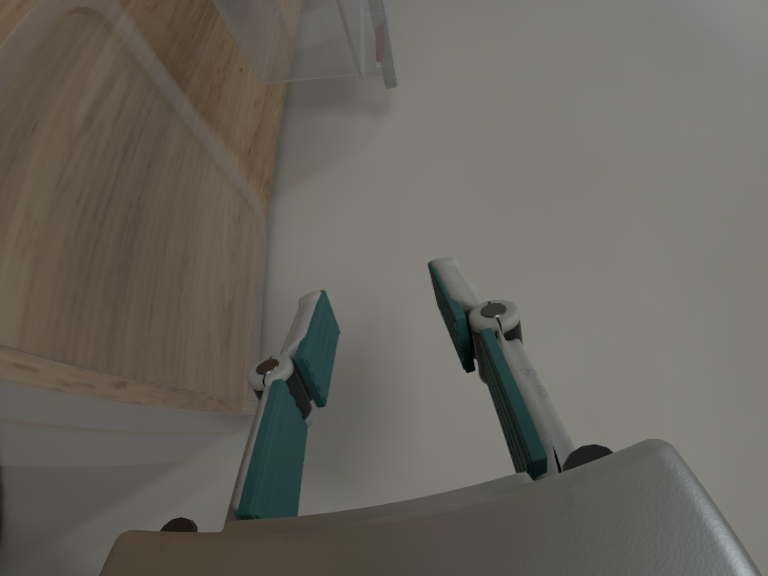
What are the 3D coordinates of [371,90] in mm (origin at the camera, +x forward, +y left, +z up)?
(606, 21, 329)

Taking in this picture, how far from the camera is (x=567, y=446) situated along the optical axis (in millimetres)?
76

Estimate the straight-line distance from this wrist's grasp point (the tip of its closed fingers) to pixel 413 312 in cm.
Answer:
30.6

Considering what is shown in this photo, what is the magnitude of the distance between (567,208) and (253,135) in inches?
17.30

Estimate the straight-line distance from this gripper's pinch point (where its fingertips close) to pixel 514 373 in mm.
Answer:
84

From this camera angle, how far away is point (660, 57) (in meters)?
0.573

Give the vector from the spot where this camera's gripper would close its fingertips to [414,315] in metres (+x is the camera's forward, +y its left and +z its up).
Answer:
(0.302, -0.037, -0.021)

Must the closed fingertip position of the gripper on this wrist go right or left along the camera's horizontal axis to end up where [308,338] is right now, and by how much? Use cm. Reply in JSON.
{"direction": "left", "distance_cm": 2.8}

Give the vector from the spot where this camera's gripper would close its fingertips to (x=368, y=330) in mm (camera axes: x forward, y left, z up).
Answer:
(303, 18, -39)

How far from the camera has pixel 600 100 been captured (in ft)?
1.797

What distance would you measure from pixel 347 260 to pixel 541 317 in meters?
0.254

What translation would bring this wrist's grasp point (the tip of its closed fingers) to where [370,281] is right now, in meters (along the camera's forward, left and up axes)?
(0.323, 0.017, 0.020)

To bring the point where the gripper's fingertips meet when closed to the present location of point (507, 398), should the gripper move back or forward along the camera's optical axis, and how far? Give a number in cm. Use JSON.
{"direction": "back", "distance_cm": 8.4}

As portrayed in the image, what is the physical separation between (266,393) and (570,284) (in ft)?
1.434

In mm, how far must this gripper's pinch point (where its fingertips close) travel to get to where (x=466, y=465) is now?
316

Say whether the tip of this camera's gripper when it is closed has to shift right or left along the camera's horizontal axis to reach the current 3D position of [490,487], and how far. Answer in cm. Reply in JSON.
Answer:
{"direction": "right", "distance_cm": 1.7}

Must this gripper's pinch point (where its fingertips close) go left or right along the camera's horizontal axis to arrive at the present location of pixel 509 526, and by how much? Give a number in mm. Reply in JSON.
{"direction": "right", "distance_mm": 16}

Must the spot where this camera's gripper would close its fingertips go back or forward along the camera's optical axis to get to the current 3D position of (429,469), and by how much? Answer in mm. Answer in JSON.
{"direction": "forward", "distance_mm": 241}

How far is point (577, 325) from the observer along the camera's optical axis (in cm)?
44.2

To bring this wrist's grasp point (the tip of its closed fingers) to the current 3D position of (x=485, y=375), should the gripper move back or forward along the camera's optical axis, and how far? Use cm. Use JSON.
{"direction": "back", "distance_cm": 4.3}
